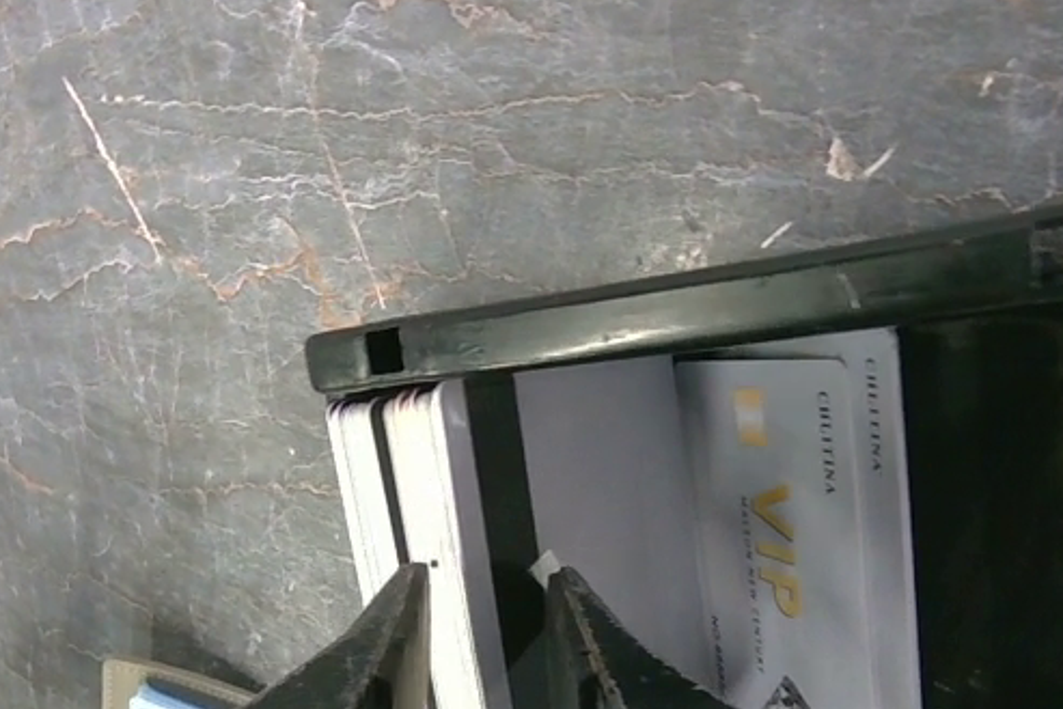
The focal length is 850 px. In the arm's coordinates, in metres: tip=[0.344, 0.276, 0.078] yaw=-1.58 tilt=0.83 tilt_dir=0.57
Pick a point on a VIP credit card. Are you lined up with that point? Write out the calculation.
VIP credit card: at (770, 432)
Going straight down, the gripper lands at: (497, 575)
Error right in the picture ≈ 0.040 m
Error up in the picture ≈ 0.025 m
Picture right, in the arm's axes = (cos(yaw), sin(yaw)) = (cos(-1.58), sin(-1.58)) = (-0.009, -1.000)
Picture up, in the arm's axes = (-sin(yaw), cos(yaw)) = (1.000, -0.009)
Move = error right × picture right + error up × picture up = 0.040 × (-0.009, -1.000) + 0.025 × (1.000, -0.009) = (0.025, -0.040) m
Goal = tip + move = (0.344, 0.276) + (0.025, -0.040) = (0.369, 0.236) m
Length of the move = √(0.025² + (-0.040)²) = 0.047 m
Lined up (within 0.02 m)? 0.047 ≥ 0.02, so no
